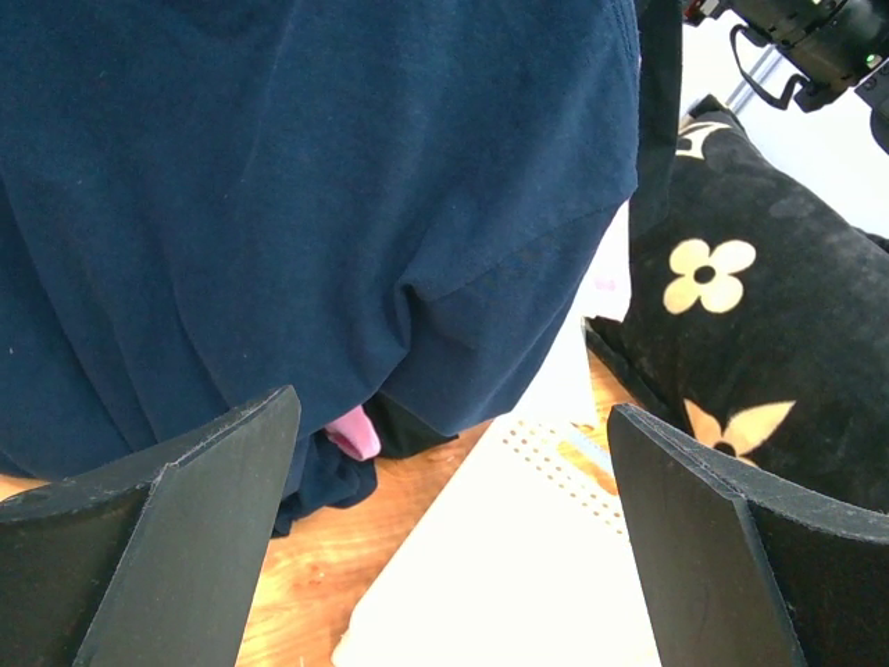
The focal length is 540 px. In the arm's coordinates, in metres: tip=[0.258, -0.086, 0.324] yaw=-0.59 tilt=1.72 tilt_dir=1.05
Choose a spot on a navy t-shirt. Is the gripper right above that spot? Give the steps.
Navy t-shirt: at (343, 200)
Going straight down, the gripper lands: below the image
Gap right in the image ≈ -0.046 m
Gap up in the image ≈ 0.097 m
Image right, in the arm's axes = (cos(yaw), sin(yaw)) = (cos(-0.59), sin(-0.59)) = (0.831, -0.556)
Image up, in the arm's axes = (-sin(yaw), cos(yaw)) = (0.556, 0.831)
Move = gap right × image right + gap up × image up = -0.046 × (0.831, -0.556) + 0.097 × (0.556, 0.831) = (0.016, 0.106) m
Target = tip + move = (0.258, -0.086) + (0.016, 0.106) = (0.274, 0.020) m
Length of the move = √(0.016² + 0.106²) = 0.107 m
Lined up (within 0.02 m)? 0.107 ≥ 0.02, so no
